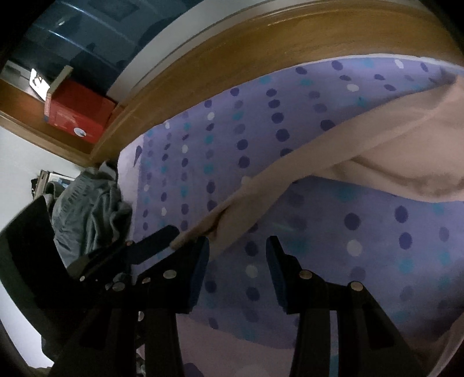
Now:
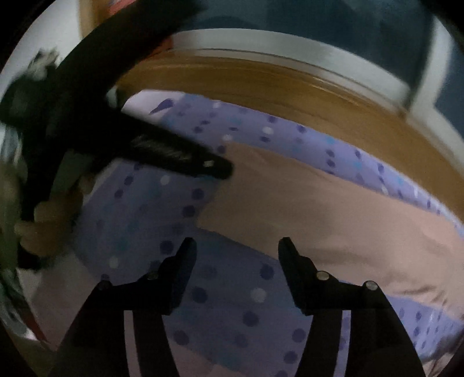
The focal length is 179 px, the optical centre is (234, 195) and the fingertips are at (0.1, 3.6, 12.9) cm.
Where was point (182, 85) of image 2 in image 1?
[143, 124]
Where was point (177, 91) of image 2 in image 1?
[140, 135]
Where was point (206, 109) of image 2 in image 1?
[163, 134]
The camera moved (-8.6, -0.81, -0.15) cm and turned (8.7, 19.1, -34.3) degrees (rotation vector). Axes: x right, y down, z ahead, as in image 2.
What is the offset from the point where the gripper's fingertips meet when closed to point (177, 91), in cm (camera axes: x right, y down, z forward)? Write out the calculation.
Same point in image 1: (140, 135)
Lens distortion: significant, but it mostly cancels in the depth
Corrected for the turn = (140, 135) rotated by (-8.7, -19.1, 34.3) degrees = (115, 86)
Disparity in x = 115 − 177 = -62 px
Pixels from centre = 115 − 234 = -119 px
Depth = (focal length × move right − pixels from centre × move ahead) ÷ disparity = (179 × (-8.6) − (-119) × (-0.15)) ÷ (-62) = (-1539.4 − 17.85) ÷ (-62) = -1557.25 ÷ (-62) = 25.1 cm
Right of the camera ≈ -9.5 cm
Down from the camera ≈ -17.4 cm
From the fingertips = (right, down, depth) − fingertips = (-9.5, -17.4, 25.1) − (0.1, 3.6, 12.9) = (-9.6, -21.0, 12.2) cm
Between the fingers? no
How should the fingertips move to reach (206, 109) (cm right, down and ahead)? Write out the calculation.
Same point in image 1: (163, 134)
Lens distortion: significant, but it mostly cancels in the depth
Corrected for the turn = (163, 134) rotated by (-8.7, -19.1, 34.3) degrees = (140, 104)
Disparity in x = 140 − 206 = -66 px
Pixels from centre = 140 − 234 = -94 px
Depth = (focal length × move right − pixels from centre × move ahead) ÷ disparity = (179 × (-8.6) − (-94) × (-0.15)) ÷ (-66) = (-1539.4 − 14.1) ÷ (-66) = -1553.5 ÷ (-66) = 23.5 cm
Right of the camera ≈ -4.1 cm
Down from the camera ≈ -12.4 cm
From the fingertips = (right, down, depth) − fingertips = (-4.1, -12.4, 23.5) − (0.1, 3.6, 12.9) = (-4.2, -16.0, 10.6) cm
Between the fingers? no
